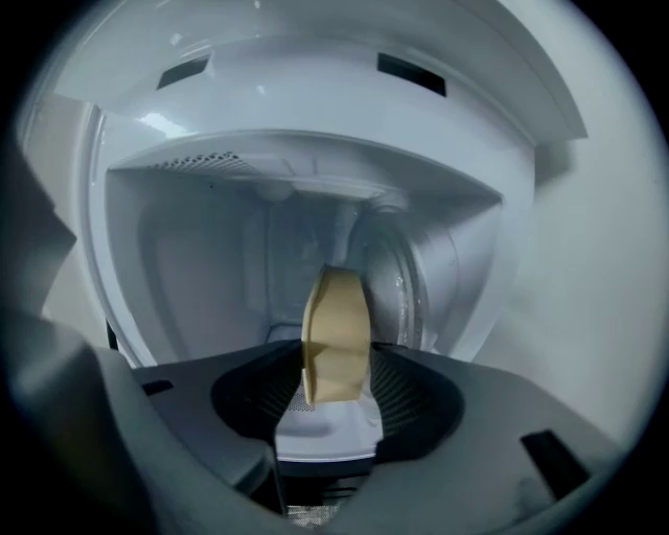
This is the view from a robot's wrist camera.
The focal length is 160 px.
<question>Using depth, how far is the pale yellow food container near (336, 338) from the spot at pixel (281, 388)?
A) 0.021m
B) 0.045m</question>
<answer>B</answer>
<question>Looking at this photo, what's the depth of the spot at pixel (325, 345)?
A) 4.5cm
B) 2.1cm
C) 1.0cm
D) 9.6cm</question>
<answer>D</answer>
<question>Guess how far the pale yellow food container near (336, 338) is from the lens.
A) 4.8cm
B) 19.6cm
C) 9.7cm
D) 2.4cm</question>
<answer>C</answer>
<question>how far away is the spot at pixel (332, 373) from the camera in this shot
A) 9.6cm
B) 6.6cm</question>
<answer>A</answer>
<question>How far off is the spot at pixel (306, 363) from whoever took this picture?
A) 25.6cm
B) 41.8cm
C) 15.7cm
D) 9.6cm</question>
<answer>D</answer>
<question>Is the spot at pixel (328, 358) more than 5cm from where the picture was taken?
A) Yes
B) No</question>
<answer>A</answer>
